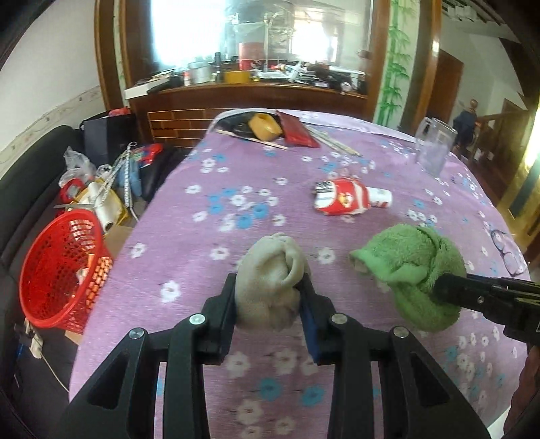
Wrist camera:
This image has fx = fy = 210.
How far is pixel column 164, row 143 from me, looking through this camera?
91.7 centimetres.
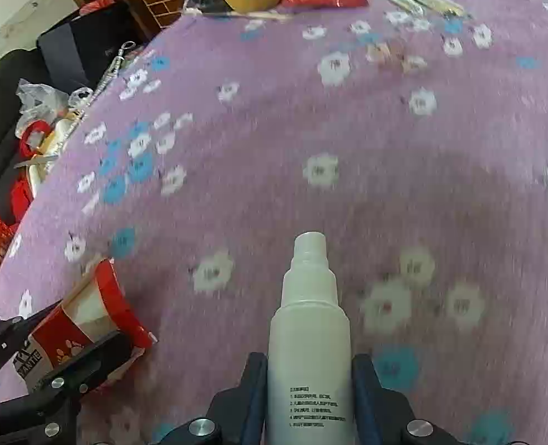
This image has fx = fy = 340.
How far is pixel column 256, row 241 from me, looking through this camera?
18.3 centimetres.
